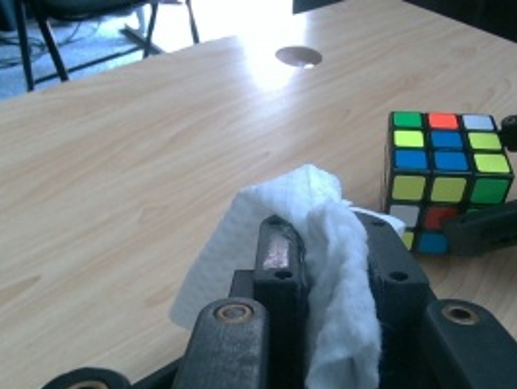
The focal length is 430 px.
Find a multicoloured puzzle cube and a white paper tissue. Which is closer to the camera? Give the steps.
Multicoloured puzzle cube: pixel (447, 172), depth ≈ 19.8 cm
White paper tissue: pixel (299, 196), depth ≈ 10.2 cm
Comparison: 10.2 < 19.8
Closer to the camera: white paper tissue
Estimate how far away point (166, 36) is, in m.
1.697
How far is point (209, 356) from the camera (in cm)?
6.1
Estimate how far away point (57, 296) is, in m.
0.223
